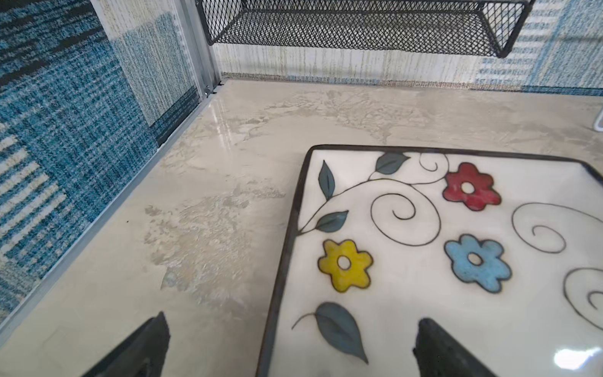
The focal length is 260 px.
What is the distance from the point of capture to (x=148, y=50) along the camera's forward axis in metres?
0.348

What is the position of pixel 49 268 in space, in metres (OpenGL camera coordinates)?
(-0.265, -0.079, -0.257)

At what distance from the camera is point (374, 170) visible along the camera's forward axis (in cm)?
21.0

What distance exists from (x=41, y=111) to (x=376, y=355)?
337mm

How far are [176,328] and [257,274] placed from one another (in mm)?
62

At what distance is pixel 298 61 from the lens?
1.407 ft

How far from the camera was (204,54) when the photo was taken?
1.419 feet

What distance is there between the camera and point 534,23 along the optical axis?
0.347 metres

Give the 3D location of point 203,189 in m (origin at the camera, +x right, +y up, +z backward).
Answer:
(-0.101, -0.001, -0.257)

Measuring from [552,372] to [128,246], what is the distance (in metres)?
0.280

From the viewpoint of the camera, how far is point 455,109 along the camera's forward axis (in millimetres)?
339

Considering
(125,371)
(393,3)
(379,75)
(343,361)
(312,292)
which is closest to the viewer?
(125,371)

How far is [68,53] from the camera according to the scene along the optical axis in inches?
9.83

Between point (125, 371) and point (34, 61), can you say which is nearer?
point (125, 371)

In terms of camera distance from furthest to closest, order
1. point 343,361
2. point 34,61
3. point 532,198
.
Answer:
point 34,61, point 532,198, point 343,361

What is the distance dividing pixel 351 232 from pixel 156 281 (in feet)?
0.494

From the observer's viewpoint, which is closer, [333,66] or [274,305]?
[274,305]

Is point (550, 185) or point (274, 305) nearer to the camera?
point (274, 305)

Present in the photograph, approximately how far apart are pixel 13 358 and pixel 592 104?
60.8 centimetres

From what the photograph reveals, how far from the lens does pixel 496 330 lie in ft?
0.443

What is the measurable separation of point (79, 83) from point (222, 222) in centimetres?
21.7

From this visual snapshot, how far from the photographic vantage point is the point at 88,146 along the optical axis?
282 millimetres

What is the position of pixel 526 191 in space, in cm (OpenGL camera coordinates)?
(16.1, -0.2, -19.2)
